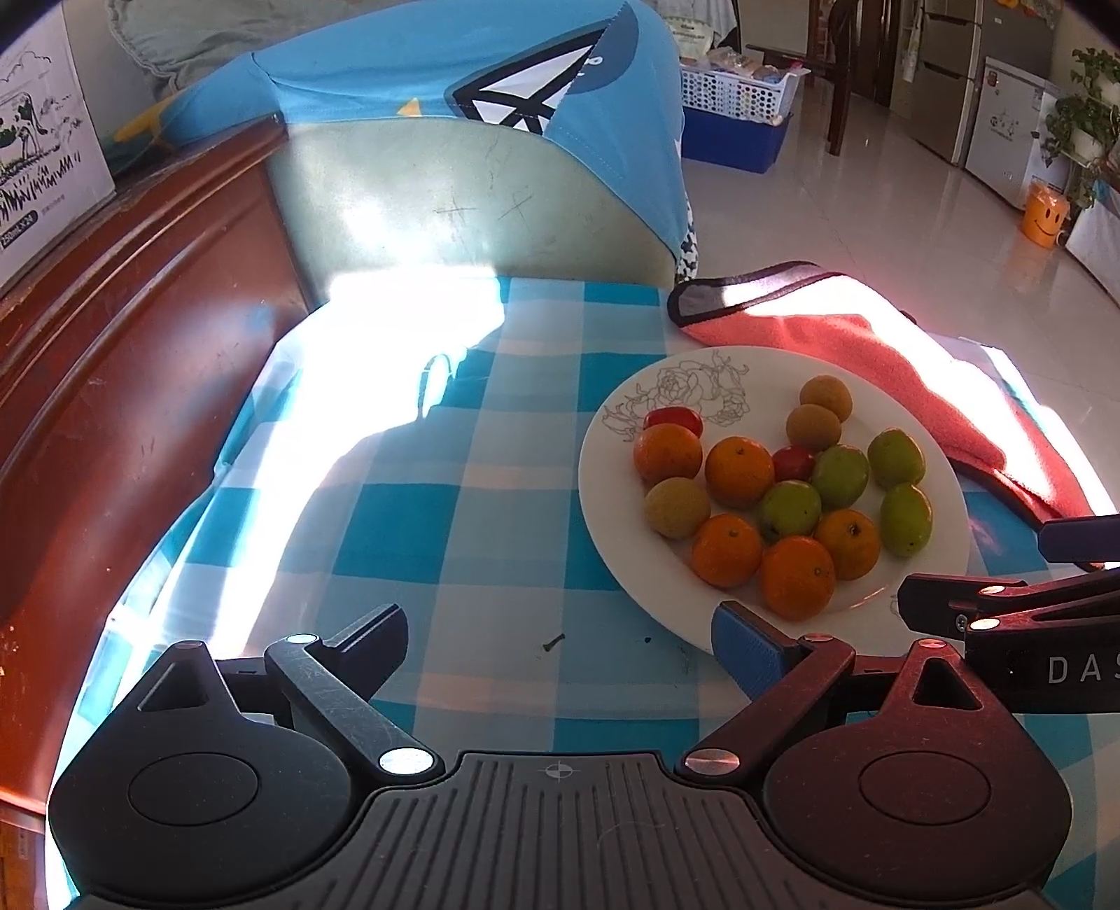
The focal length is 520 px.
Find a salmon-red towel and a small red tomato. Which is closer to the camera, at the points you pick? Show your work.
Salmon-red towel: at (838, 320), depth ≈ 30.4 cm
Small red tomato: at (678, 415), depth ≈ 25.4 cm
Compare the depths: 25.4 < 30.4
Answer: small red tomato
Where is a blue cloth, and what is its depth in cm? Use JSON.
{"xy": [398, 456], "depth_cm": 27.9}
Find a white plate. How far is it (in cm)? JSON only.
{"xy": [744, 390], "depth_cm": 28.7}
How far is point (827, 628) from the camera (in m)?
0.19
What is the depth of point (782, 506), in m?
0.21
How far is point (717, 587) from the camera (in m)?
0.21
